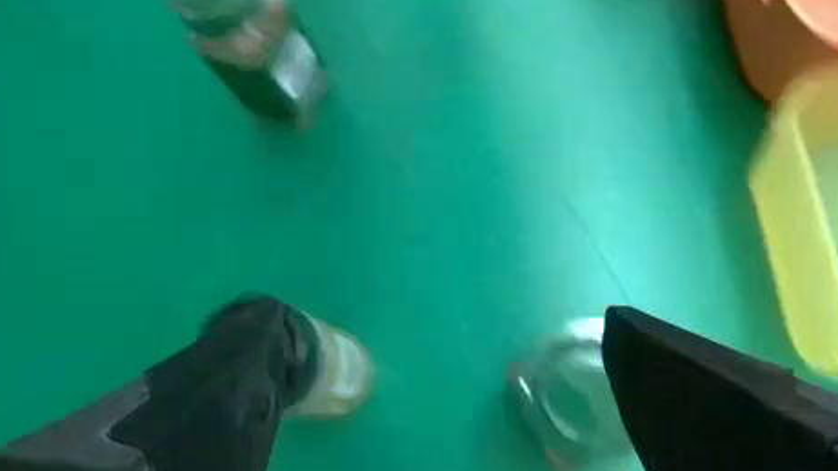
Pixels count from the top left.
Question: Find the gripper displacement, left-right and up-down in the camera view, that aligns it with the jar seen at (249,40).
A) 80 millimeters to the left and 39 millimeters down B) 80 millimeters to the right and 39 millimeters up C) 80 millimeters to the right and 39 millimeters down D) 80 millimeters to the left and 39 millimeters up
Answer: D

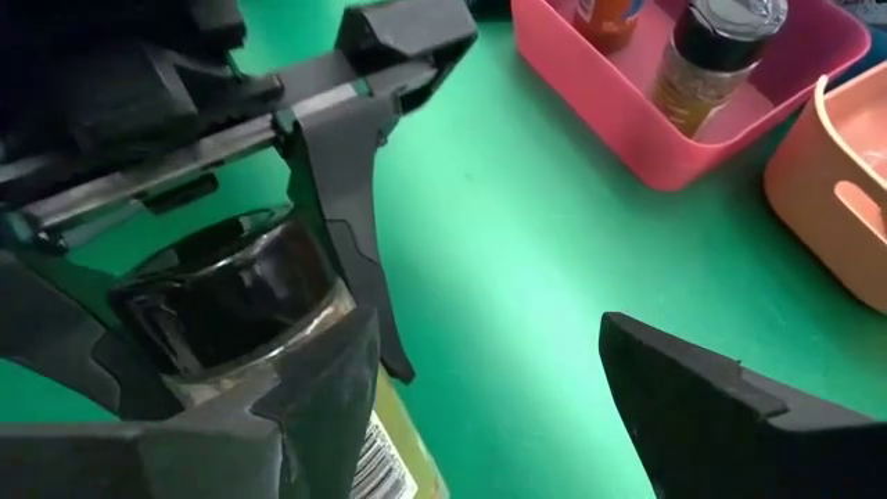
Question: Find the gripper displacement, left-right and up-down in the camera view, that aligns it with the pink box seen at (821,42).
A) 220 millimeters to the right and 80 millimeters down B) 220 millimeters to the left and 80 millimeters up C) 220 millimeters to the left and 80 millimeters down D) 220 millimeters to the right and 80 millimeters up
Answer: D

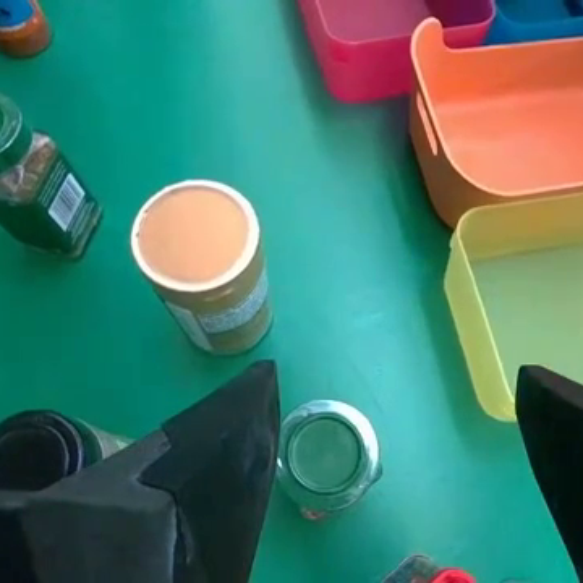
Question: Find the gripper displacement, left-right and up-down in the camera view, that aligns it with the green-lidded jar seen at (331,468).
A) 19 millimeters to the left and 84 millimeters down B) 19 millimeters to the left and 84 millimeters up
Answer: A

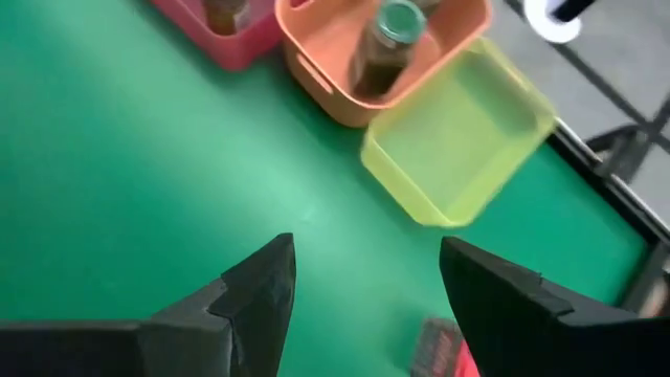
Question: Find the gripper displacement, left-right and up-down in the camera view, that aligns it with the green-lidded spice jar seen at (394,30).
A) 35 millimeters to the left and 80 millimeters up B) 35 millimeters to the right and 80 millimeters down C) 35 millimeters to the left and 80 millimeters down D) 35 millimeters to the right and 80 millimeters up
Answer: D

